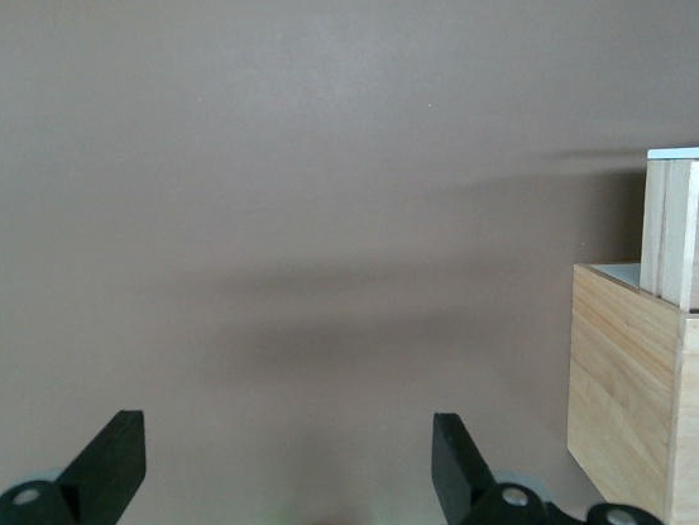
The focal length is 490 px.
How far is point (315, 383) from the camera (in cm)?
62.6
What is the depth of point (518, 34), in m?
0.55
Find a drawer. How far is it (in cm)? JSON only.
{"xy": [676, 233], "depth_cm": 43.6}
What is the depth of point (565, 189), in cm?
58.2
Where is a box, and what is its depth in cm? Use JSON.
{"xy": [633, 410], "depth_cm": 47.9}
